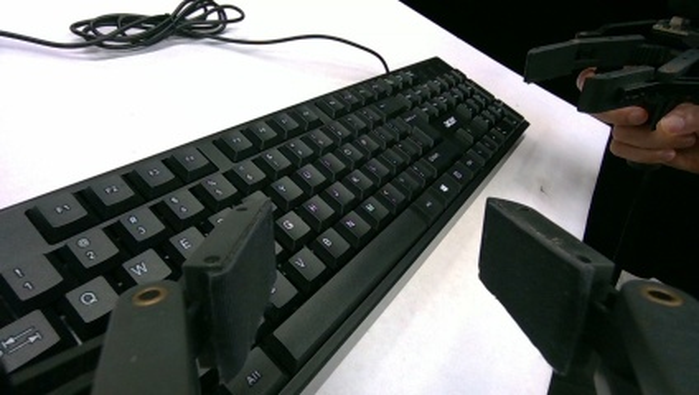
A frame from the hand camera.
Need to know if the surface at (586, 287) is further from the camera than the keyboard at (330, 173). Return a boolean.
False
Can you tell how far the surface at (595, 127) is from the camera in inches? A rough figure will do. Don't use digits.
Nineteen inches.
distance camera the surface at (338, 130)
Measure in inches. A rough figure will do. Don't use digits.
Nine inches.
